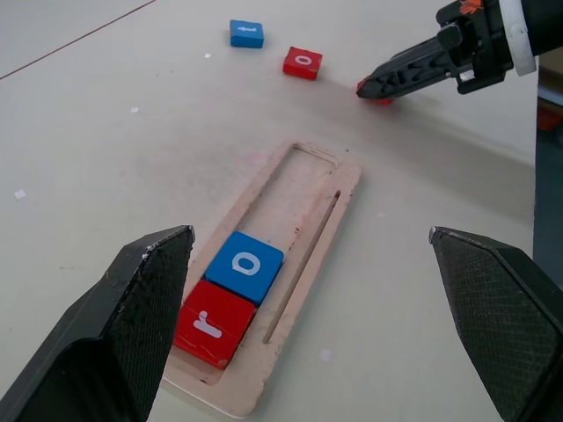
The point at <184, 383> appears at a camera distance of 14.8 centimetres.
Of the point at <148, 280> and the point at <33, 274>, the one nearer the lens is the point at <148, 280>.
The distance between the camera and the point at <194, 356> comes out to 15.4 centimetres.
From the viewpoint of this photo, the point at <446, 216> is 22.7 centimetres away.
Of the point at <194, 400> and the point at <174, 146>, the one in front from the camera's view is the point at <194, 400>.
